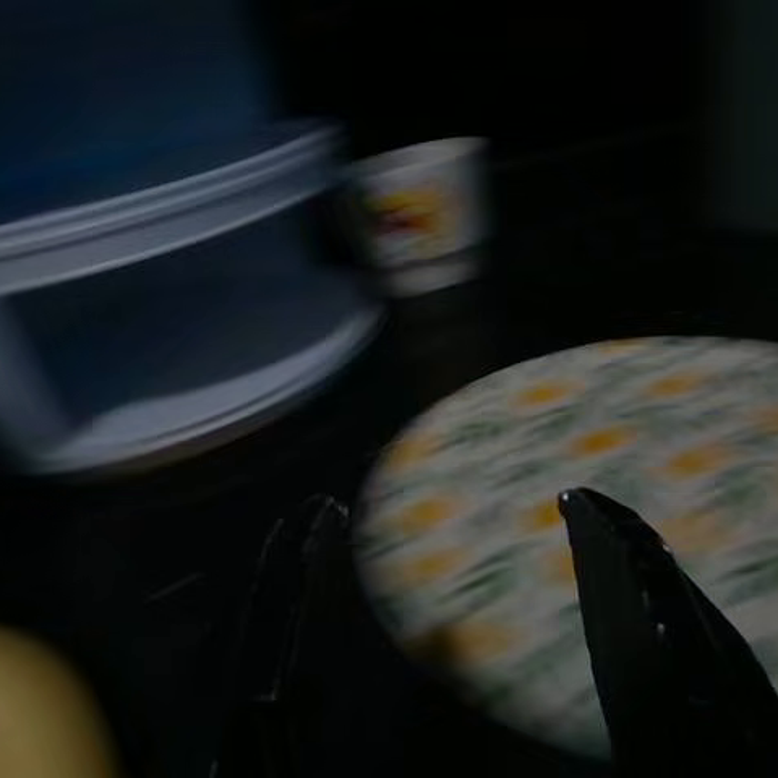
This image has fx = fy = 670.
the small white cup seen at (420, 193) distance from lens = 39.6 cm
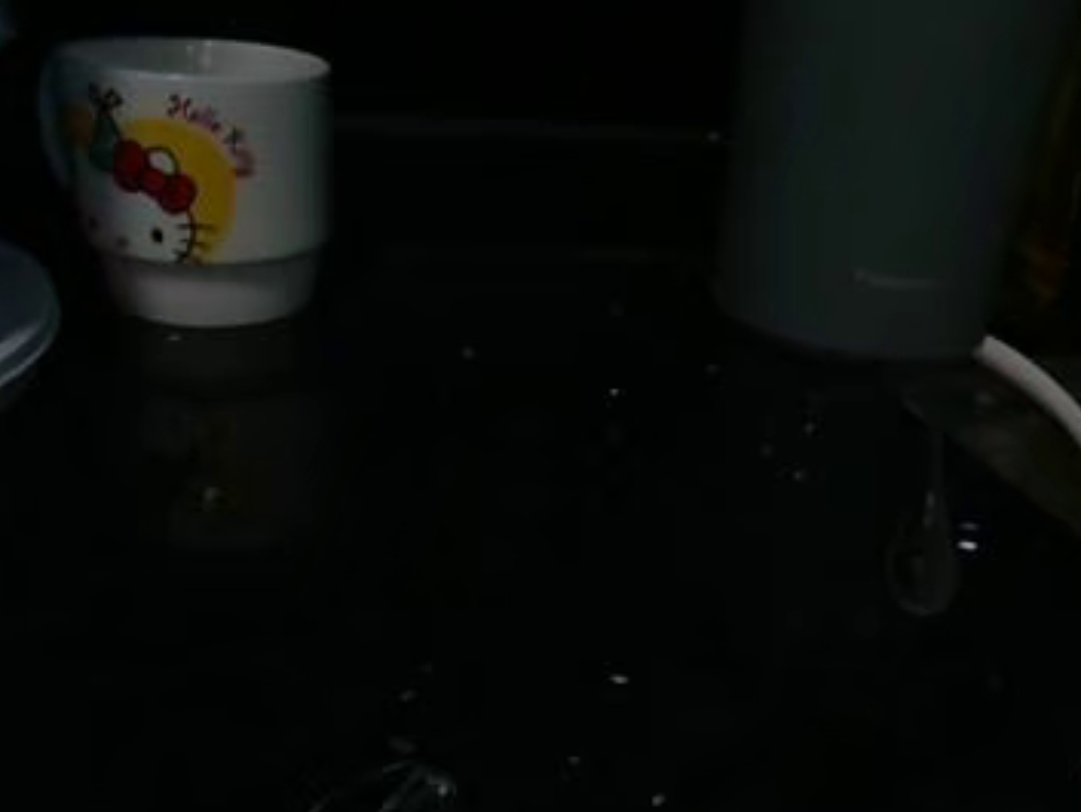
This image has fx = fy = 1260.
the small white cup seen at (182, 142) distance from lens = 38.2 cm
